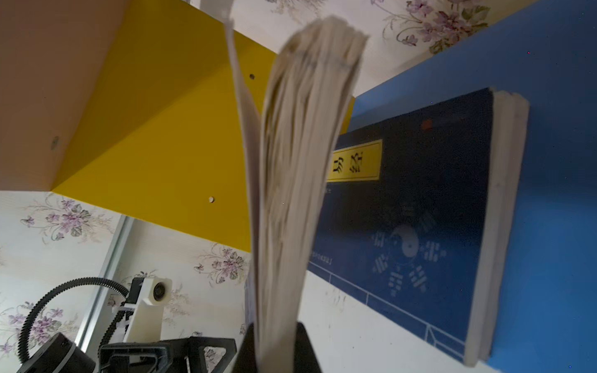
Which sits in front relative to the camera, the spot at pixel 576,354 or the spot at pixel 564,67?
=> The closer one is the spot at pixel 576,354.
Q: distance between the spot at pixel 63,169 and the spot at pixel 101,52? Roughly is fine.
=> That's roughly 0.10 meters.
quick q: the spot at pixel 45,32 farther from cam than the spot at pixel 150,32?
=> No.
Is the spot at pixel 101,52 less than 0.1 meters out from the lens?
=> No.
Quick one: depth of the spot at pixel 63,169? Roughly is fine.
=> I'd estimate 0.21 meters.
